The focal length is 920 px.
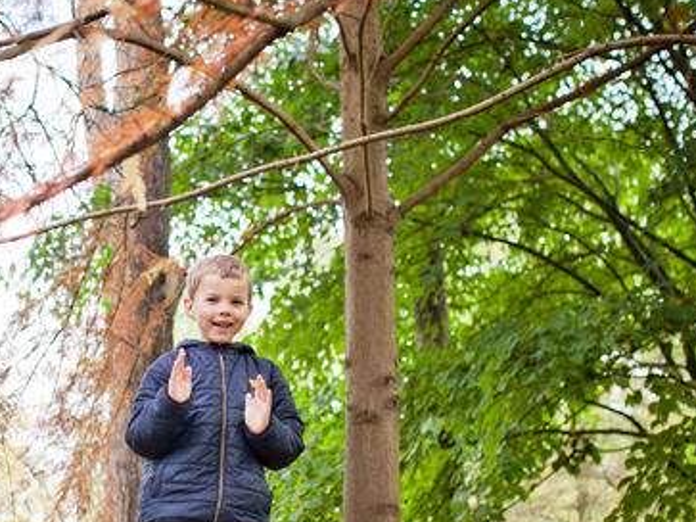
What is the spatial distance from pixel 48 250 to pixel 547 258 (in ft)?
12.8

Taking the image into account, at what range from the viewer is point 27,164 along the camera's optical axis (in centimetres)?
352

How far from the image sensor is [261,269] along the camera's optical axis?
26.5 feet

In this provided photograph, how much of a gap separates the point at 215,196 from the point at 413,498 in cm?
294

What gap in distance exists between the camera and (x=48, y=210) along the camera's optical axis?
11.3 feet

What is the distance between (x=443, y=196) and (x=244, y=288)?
3680 mm

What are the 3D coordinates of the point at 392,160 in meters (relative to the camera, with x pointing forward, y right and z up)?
(7.46, 0.33, 0.78)

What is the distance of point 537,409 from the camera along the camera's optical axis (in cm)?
578

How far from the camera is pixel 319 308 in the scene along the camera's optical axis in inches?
309

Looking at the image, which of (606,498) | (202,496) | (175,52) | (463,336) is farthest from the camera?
(606,498)

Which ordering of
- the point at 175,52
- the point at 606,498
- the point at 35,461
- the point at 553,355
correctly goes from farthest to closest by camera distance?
the point at 606,498, the point at 553,355, the point at 35,461, the point at 175,52

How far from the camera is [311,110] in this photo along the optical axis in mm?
7631

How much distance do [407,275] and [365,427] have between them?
153 inches

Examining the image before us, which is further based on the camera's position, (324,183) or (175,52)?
(324,183)

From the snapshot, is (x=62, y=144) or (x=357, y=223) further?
(x=357, y=223)

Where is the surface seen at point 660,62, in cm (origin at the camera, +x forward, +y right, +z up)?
(735, 226, 143)

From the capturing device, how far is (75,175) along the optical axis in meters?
1.81

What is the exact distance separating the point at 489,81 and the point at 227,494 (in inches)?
190

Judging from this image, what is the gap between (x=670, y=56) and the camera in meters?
7.19

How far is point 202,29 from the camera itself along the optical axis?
2.20m

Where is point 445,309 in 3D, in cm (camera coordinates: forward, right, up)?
(833, 84, -44)

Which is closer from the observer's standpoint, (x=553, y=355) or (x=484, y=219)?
(x=553, y=355)

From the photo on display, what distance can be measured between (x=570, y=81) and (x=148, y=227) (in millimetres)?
3839
